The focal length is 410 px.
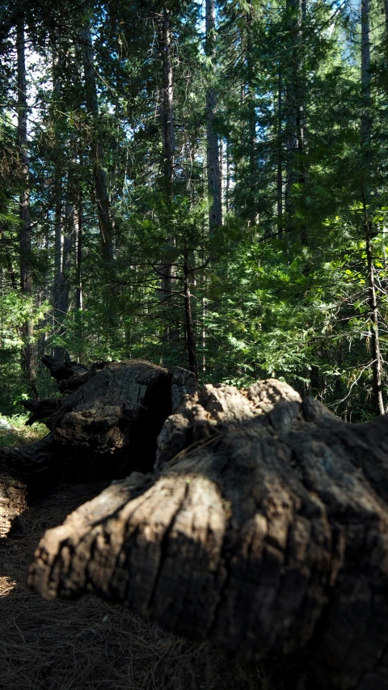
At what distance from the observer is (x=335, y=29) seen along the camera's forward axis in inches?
451

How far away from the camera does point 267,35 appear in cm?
1006

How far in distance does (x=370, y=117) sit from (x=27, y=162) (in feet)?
29.2

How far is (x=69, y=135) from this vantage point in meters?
9.41

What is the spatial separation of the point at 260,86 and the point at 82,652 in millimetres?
12214

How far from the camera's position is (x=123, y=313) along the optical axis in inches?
243

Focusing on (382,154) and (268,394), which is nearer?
(268,394)

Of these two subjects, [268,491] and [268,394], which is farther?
[268,394]

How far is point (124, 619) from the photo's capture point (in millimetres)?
2738

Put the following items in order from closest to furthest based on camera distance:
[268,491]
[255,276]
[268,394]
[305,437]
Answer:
1. [268,491]
2. [305,437]
3. [268,394]
4. [255,276]

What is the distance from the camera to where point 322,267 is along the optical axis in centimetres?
575

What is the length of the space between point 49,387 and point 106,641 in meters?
17.4

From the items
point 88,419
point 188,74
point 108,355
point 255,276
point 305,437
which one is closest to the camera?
point 305,437

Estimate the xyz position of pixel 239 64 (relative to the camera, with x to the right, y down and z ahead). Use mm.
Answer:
(1398, -8585, 12406)

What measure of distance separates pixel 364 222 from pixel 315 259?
1772 mm

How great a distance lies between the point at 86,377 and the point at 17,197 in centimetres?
1218

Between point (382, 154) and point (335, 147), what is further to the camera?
point (382, 154)

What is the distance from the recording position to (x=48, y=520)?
421cm

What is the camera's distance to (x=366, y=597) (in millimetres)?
1086

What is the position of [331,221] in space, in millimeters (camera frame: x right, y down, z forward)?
(1753, -1583, 5188)

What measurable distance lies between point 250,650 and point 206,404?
1252 millimetres

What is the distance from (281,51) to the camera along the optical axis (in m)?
9.91

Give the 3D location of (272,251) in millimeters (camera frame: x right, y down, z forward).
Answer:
(1517, -1804, 7801)
